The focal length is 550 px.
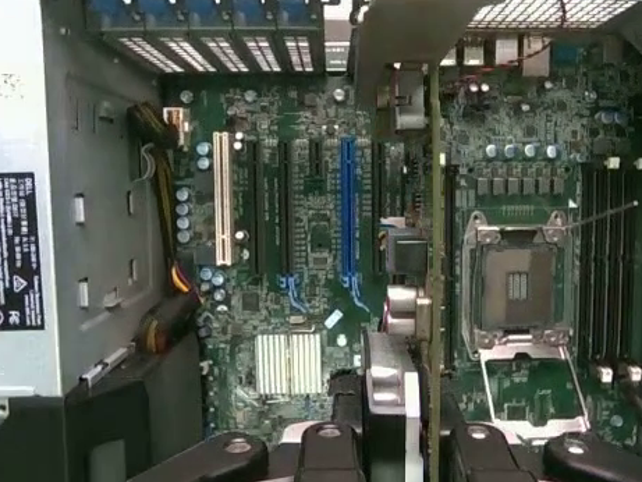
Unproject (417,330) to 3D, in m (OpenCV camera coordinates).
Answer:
(0.024, 0.022, 0.136)

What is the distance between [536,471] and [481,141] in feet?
0.96

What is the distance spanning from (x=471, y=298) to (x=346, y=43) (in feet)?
0.62

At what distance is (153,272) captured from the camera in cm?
35.3

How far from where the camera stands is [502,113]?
14.17 inches

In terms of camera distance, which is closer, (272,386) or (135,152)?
(135,152)

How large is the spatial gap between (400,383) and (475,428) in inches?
0.75

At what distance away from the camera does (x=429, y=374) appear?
0.412 ft

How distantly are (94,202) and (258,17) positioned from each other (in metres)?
0.12

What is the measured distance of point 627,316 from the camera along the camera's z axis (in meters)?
0.37

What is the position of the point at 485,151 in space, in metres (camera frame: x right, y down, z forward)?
(0.109, -0.060, 0.357)

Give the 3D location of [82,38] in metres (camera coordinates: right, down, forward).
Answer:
(-0.109, -0.093, 0.255)

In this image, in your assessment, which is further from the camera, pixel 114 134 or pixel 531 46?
pixel 531 46

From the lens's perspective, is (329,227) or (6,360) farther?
(329,227)

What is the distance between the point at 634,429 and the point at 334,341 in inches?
8.85

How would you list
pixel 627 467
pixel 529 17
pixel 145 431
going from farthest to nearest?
1. pixel 529 17
2. pixel 145 431
3. pixel 627 467

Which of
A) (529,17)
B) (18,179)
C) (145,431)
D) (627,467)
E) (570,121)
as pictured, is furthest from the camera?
(570,121)

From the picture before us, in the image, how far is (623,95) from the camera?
0.36 metres

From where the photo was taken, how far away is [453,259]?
0.37 metres

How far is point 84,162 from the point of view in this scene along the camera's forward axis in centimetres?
25.9

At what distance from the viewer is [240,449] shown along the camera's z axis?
3.97 inches

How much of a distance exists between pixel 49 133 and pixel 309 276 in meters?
0.19

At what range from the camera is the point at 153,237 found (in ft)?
1.16
